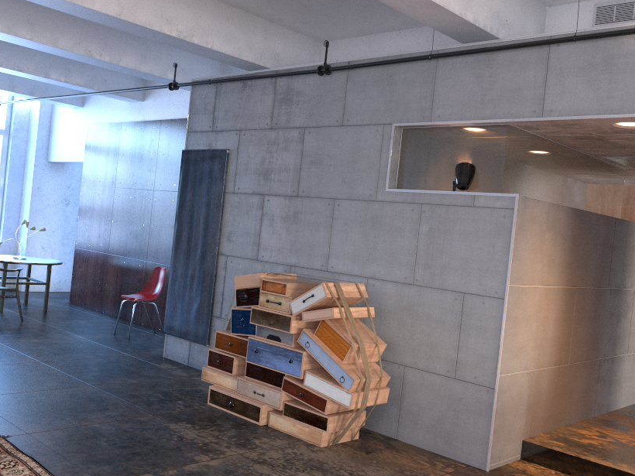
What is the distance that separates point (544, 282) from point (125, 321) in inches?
275

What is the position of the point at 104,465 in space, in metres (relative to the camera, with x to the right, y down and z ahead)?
(-1.42, 1.52, 4.57)

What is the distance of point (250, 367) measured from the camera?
6.16 m

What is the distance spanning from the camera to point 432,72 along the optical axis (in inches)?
231

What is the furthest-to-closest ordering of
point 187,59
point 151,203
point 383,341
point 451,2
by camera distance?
point 151,203 > point 187,59 > point 383,341 > point 451,2

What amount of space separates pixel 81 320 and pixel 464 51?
724cm

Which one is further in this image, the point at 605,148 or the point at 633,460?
the point at 605,148

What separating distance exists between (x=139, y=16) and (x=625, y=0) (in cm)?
433

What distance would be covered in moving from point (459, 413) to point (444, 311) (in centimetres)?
82

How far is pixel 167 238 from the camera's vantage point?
10.1 metres

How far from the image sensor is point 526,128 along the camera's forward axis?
5.62 meters

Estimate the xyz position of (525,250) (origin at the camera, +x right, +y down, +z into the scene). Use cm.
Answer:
(164, 10, 542)

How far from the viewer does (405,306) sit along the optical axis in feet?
19.3

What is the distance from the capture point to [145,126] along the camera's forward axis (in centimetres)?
1073

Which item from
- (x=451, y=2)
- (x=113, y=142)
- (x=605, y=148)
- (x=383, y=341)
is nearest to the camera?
(x=451, y=2)

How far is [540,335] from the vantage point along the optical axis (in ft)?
18.8

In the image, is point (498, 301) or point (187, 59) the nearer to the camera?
point (498, 301)

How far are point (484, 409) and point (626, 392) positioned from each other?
9.53ft

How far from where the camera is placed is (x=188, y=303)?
7.92 m

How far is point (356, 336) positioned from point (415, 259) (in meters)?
0.89

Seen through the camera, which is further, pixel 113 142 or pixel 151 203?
pixel 113 142

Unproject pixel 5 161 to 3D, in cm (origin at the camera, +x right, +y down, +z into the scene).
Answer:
(-591, -145, 1299)

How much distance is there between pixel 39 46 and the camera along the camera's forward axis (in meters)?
7.80
